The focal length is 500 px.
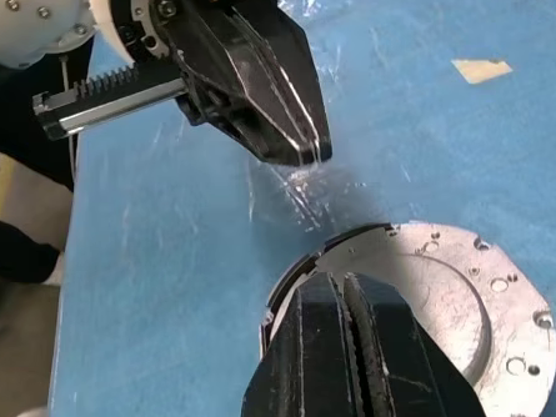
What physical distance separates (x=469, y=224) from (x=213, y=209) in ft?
0.499

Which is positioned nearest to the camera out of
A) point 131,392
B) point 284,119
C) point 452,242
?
point 284,119

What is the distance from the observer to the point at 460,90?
0.297 meters

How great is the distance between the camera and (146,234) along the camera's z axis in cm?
31.4

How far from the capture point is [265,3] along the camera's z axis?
143mm

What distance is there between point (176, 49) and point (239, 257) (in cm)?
15.6

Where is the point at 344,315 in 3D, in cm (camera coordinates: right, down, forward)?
(1.1, 1.7, 7.8)

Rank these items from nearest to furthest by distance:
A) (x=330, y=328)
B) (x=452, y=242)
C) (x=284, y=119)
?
1. (x=330, y=328)
2. (x=284, y=119)
3. (x=452, y=242)

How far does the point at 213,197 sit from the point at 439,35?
0.192 meters

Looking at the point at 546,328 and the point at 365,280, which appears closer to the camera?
the point at 365,280

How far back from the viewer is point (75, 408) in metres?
0.243

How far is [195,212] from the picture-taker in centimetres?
31.2

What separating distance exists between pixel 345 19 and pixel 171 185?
19.8 centimetres

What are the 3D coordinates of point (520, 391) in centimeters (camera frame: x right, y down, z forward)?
(7.0, 5.2, 13.6)

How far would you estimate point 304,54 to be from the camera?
12.3cm

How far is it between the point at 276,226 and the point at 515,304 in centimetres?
15.0

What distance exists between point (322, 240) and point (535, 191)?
105mm

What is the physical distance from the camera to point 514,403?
13.4cm

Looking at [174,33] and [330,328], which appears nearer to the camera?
[330,328]

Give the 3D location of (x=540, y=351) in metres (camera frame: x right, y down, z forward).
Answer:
(0.078, 0.043, 0.142)

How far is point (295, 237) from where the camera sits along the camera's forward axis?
26.9 cm

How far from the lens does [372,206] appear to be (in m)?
0.265

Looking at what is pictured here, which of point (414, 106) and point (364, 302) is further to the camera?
point (414, 106)
